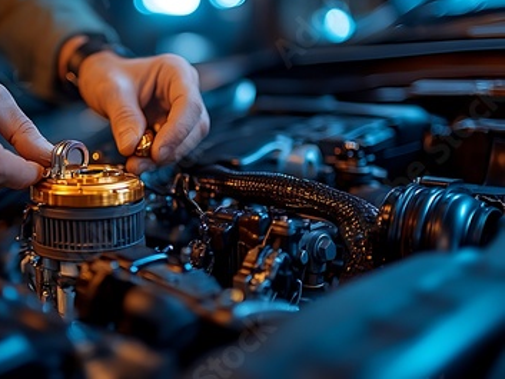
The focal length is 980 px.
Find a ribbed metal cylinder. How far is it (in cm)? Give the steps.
Pixel: (86, 230)
Opposite edges: (32, 235), (143, 225)
Size in the image = √((143 - 32)² + (235 - 225)²) = 111 px
True size ≈ 8.7 cm
Depth = focal length · true size / size in the image = 980 · 8.7 / 111 = 76.8 cm
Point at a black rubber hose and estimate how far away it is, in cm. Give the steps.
Pixel: (302, 202)
Opposite edges: (202, 169), (369, 233)
Size in the image = √((369 - 202)² + (233 - 169)²) = 179 px
True size ≈ 15.3 cm
Depth = focal length · true size / size in the image = 980 · 15.3 / 179 = 83.8 cm
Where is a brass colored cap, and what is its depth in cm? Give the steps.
Pixel: (89, 188)
Opposite edges: (30, 192), (143, 185)
Size in the image = √((143 - 30)² + (192 - 185)²) = 113 px
True size ≈ 8.9 cm
Depth = focal length · true size / size in the image = 980 · 8.9 / 113 = 77.2 cm
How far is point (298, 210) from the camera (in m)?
0.847
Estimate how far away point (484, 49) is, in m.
1.078
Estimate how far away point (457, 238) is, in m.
0.698
